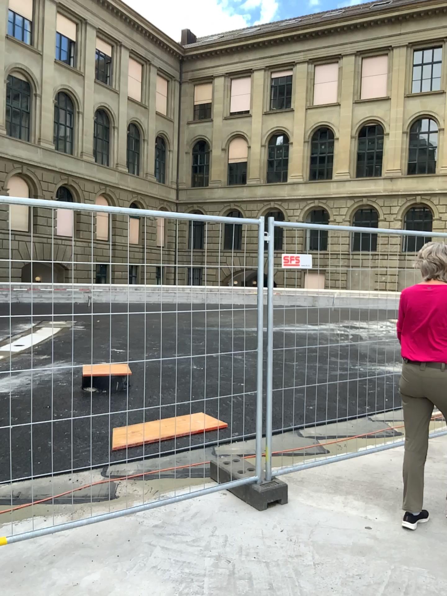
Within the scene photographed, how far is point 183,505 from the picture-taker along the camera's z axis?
337cm

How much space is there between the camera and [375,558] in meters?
2.76

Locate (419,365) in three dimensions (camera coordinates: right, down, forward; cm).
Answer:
(122, 43, 311)

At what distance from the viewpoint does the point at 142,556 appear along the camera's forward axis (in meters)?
2.76

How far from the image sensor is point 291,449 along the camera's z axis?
4.45 metres

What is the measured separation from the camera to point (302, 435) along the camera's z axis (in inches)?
188

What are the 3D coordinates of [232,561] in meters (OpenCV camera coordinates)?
(0.05, 1.46, 2.74)

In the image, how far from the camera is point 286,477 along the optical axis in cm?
386

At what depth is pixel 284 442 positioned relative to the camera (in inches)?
181

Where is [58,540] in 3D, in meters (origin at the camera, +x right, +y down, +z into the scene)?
(-0.97, 1.42, 2.90)

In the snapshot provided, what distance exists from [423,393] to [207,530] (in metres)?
1.58

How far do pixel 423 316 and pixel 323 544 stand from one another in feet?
4.89

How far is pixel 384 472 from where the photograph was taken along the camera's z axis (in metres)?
3.95

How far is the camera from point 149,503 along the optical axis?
3.36m
